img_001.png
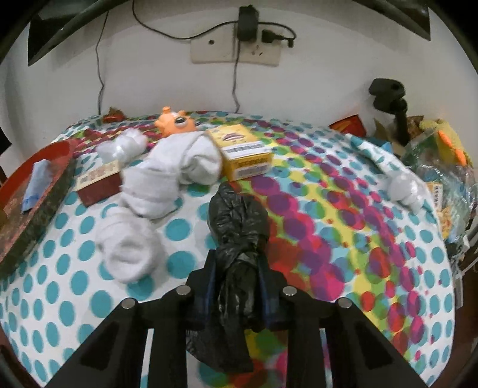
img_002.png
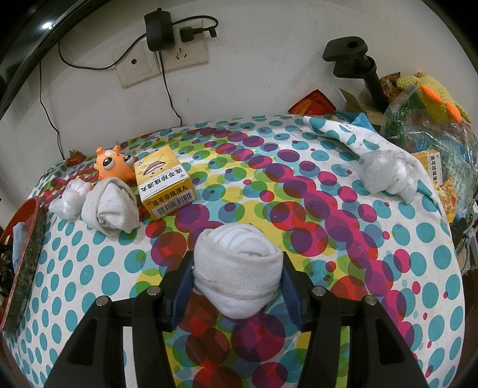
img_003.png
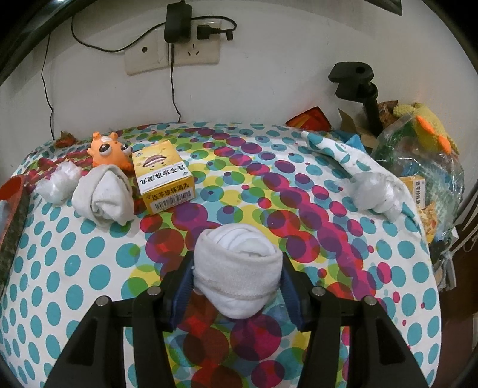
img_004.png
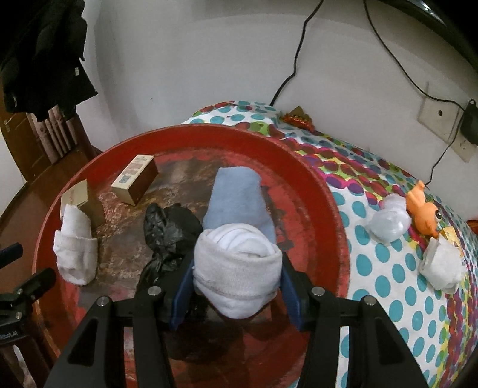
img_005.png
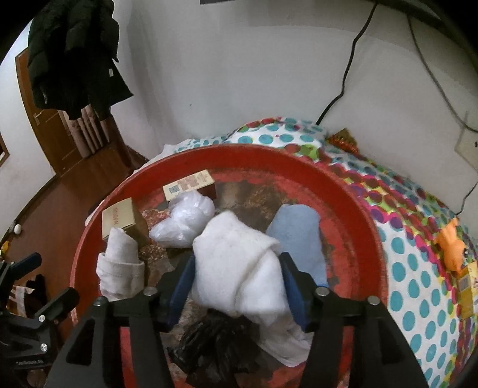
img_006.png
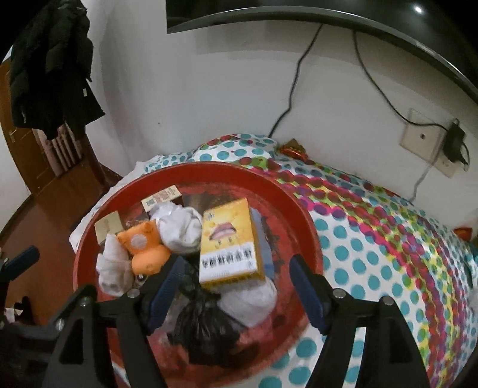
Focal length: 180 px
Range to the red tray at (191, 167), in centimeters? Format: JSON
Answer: {"answer_cm": 31.7}
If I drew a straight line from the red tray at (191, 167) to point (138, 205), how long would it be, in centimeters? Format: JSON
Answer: {"answer_cm": 11.9}
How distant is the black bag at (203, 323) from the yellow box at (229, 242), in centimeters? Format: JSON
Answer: {"answer_cm": 7.9}
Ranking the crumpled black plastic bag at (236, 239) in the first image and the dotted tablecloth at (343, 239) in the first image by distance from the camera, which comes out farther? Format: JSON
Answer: {"answer": "dotted tablecloth"}
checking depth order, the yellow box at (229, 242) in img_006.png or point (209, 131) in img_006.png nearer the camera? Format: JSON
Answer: {"answer": "yellow box at (229, 242) in img_006.png"}
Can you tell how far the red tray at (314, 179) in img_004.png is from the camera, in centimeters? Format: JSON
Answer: {"answer_cm": 17.2}
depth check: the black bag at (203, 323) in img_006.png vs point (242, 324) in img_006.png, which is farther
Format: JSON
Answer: {"answer": "point (242, 324) in img_006.png"}
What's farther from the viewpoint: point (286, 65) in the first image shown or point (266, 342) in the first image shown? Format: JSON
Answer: {"answer": "point (286, 65) in the first image shown"}
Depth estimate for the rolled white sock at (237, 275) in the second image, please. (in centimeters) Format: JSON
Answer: {"answer_cm": 9.0}
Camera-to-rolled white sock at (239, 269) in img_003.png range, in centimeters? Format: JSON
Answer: {"answer_cm": 9.0}
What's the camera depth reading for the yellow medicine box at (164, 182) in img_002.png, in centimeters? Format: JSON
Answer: {"answer_cm": 16.2}
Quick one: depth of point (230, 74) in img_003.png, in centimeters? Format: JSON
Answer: {"answer_cm": 25.5}
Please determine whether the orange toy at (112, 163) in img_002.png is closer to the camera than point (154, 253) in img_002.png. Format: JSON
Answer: {"answer": false}
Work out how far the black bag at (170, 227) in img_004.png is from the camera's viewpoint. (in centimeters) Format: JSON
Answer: {"answer_cm": 12.8}
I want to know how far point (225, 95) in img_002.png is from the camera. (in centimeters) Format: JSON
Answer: {"answer_cm": 28.3}
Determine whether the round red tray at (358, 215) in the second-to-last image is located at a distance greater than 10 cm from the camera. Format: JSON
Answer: {"answer": true}
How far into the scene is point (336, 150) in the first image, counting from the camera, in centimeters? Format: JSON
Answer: {"answer_cm": 27.3}
